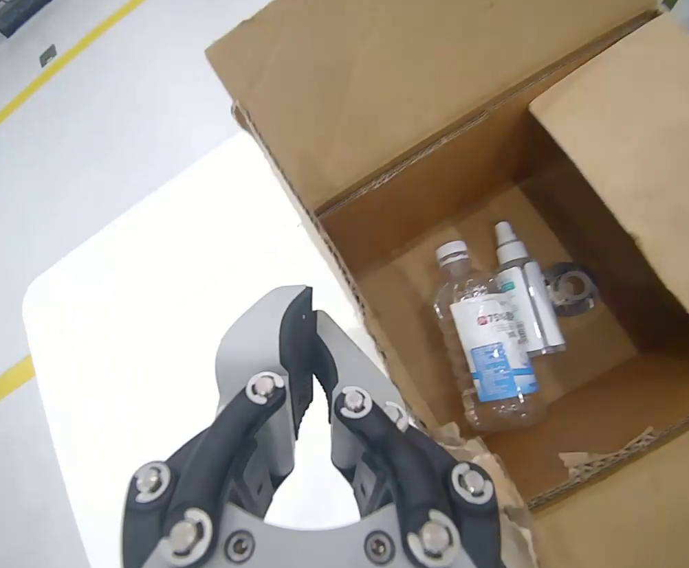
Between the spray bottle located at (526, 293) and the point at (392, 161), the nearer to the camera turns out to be the point at (392, 161).
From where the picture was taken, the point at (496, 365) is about 28.8 cm away.
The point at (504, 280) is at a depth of 34.0 cm.
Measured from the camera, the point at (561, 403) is 30.6 cm away.
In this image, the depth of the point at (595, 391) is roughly 29.7 cm.
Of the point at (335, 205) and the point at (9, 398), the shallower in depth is the point at (335, 205).
